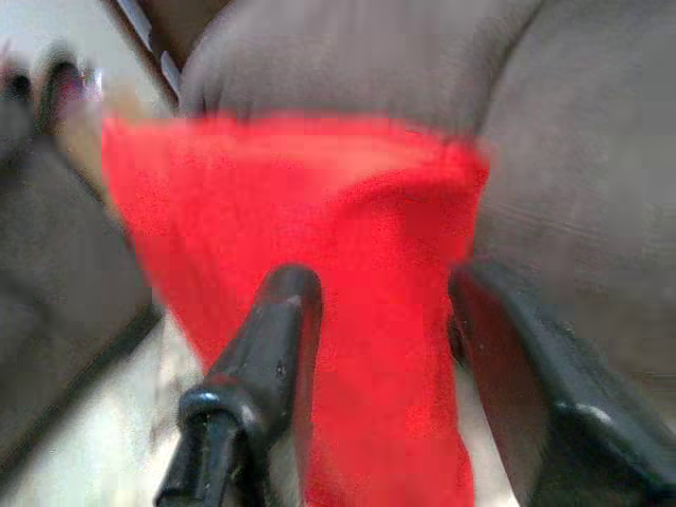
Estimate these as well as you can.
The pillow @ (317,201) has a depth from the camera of 24.8 cm.
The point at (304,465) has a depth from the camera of 7.1 cm.
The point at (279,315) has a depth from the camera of 7.2 cm.
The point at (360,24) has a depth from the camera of 31.8 cm.
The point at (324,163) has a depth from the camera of 24.8 cm.
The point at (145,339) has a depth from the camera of 92.1 cm.
